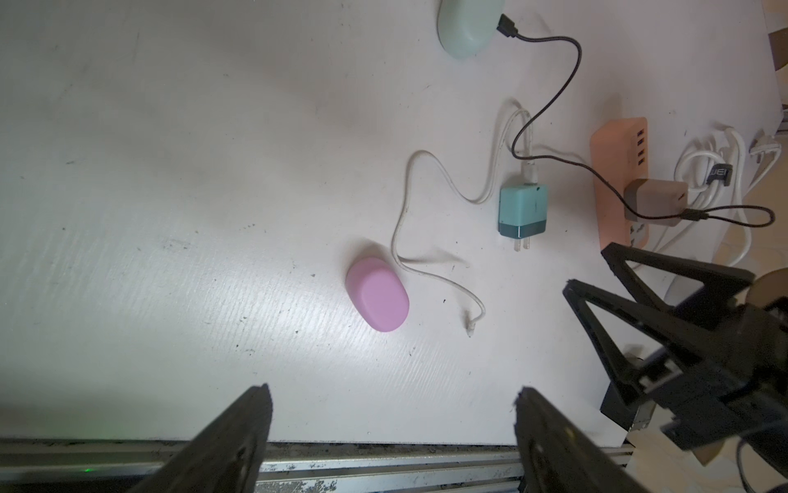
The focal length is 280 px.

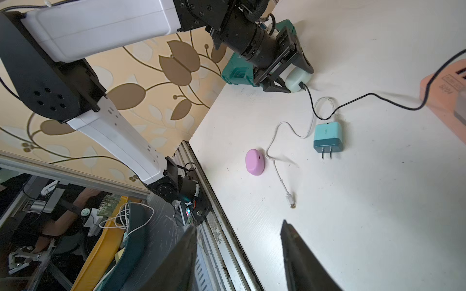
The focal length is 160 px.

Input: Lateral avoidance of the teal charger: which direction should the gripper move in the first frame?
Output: Left.
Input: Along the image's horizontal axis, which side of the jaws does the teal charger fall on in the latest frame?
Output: Right.
